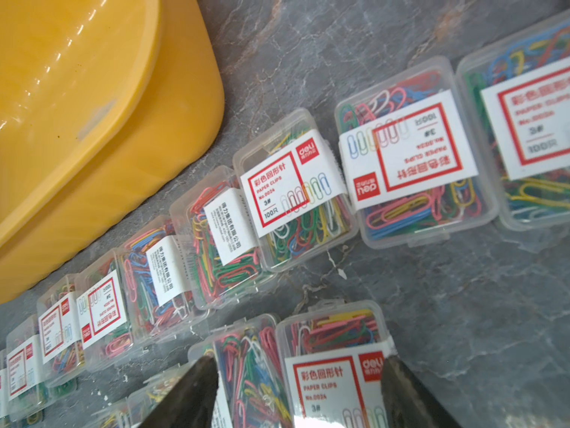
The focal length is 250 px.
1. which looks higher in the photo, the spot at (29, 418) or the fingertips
The fingertips.
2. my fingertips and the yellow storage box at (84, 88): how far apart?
32.2 cm.
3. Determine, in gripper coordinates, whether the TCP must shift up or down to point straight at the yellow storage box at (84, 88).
Up.
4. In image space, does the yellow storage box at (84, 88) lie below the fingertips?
No.
